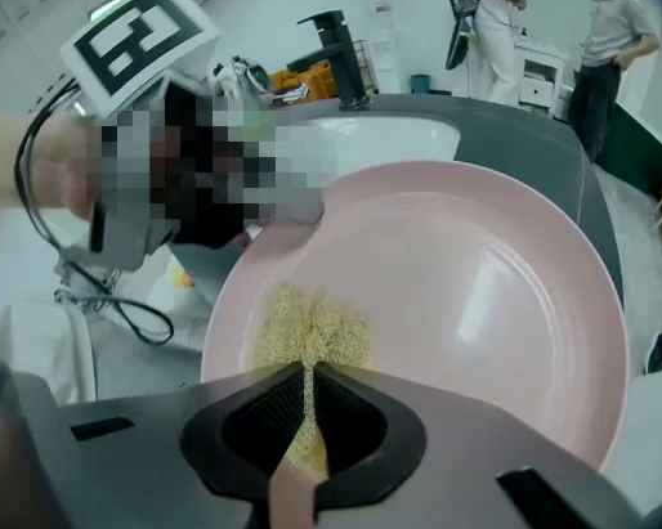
How far does the camera sit from the point at column 435, row 116 in cm?
about 23.1 cm
What distance separates the point at column 392, row 104 from the camera in cm?
about 28.1 cm
Is the point at column 374, row 138 further back in the scene than the point at column 459, row 245? (yes/no)
yes
Seen from the camera, which is farther off, the point at column 293, row 218 or the point at column 465, row 113?
the point at column 465, row 113
Where along the depth axis is the point at column 461, row 357, counting from the camera in cm?
about 10.6 cm
How much is the distance from the point at column 465, row 113 to the point at column 374, row 138 in cm?
about 14.6 cm
